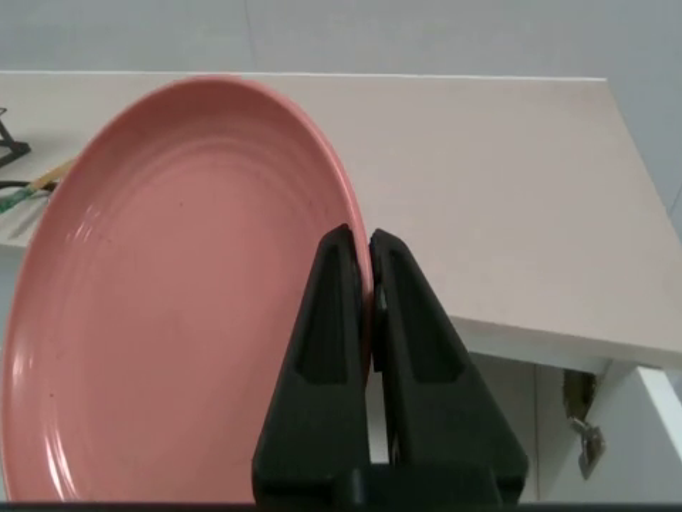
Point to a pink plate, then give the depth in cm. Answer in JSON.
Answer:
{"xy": [164, 299], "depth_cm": 16.7}

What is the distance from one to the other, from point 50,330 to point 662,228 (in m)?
0.46

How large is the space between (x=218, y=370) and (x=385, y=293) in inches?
3.10

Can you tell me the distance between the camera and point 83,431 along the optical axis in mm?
170

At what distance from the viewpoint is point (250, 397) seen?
14.3 cm

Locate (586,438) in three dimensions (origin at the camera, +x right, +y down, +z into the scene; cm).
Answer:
(21.0, 15.8, 40.1)

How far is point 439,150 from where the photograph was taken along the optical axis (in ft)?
1.88

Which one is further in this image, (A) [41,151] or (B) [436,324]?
(A) [41,151]

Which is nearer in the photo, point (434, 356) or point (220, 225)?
point (434, 356)

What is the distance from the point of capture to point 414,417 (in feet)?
0.24

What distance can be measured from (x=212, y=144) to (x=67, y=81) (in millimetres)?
1080

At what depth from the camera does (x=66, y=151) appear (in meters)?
0.67

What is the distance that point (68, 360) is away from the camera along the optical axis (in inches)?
6.98

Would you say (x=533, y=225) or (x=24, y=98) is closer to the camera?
(x=533, y=225)

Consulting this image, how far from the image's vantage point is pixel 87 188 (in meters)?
0.17

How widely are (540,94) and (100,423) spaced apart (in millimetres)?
732

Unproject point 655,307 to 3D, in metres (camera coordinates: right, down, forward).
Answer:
(0.223, 0.037, 0.332)

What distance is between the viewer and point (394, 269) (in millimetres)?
106
